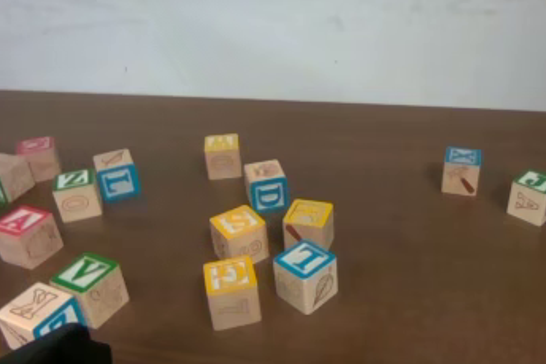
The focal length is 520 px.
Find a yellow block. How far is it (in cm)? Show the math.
Position in the image: (229, 274)
Edges: (206, 280), (252, 270)
Size in pixels = sqrt((252 - 206)**2 + (280 - 270)**2) = 47 px
Real size ~ 2.9 cm
Distance = focal length * real size / size in pixels = 520 * 2.9 / 47 = 32.1 cm
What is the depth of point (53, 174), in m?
0.48
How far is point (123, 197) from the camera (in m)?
0.45
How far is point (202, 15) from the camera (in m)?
0.60
